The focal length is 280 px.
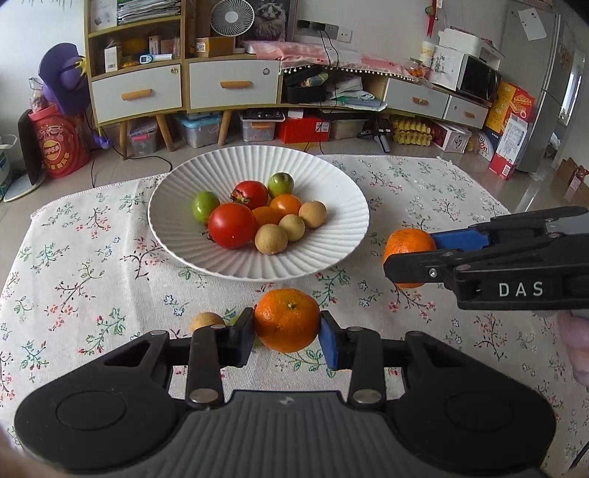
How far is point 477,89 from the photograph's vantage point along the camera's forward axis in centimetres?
122.6

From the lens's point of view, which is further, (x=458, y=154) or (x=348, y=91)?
(x=458, y=154)

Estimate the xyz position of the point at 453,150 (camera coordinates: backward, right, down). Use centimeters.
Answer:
(-150.5, 102.5, -58.3)

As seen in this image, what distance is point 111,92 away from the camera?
756mm

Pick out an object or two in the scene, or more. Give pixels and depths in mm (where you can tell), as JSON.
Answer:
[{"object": "floral-printed tablecloth", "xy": [90, 265], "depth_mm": 218}, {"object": "tan round longan", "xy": [206, 321]}, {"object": "green stem scar", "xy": [292, 306], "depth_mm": 136}]

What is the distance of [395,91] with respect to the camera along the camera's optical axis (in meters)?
1.151

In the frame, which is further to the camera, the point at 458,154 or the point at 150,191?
the point at 458,154

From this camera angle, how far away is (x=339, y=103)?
43.91 inches

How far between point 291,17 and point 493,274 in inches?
55.11

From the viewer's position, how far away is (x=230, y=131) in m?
1.164

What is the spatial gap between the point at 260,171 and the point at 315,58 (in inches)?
37.07

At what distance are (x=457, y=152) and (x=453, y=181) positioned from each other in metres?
1.433

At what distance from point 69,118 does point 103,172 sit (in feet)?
1.020

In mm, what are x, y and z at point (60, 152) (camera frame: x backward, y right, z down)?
(-815, -984, -387)

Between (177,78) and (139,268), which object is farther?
(177,78)

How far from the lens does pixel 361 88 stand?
1.156 m

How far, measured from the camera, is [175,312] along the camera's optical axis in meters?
0.201

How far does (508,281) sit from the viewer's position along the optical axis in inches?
3.25
